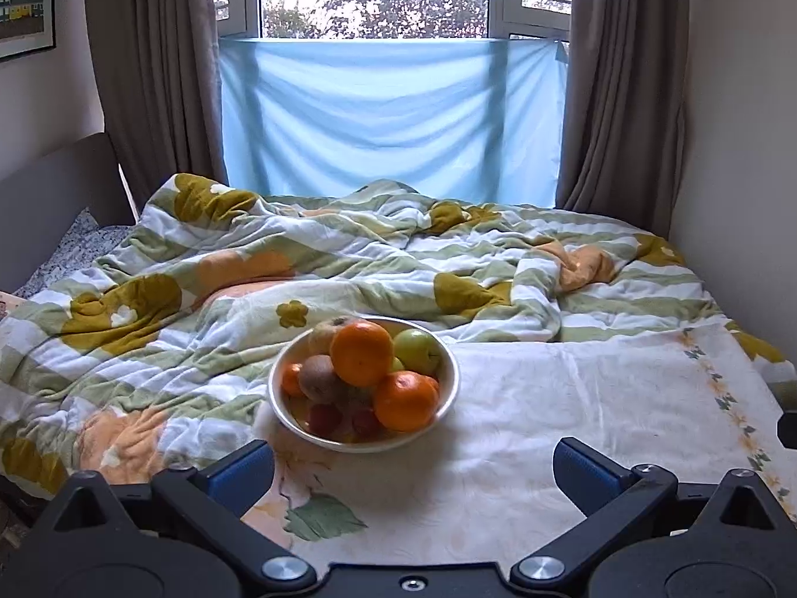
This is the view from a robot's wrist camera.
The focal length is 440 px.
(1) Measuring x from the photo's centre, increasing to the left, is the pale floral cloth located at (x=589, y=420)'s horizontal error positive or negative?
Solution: Negative
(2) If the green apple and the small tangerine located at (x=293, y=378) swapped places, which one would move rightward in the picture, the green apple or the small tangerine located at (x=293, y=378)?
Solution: The small tangerine
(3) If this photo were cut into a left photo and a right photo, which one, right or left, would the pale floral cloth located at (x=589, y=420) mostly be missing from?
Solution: Left
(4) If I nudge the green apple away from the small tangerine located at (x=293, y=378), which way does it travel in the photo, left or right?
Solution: Right
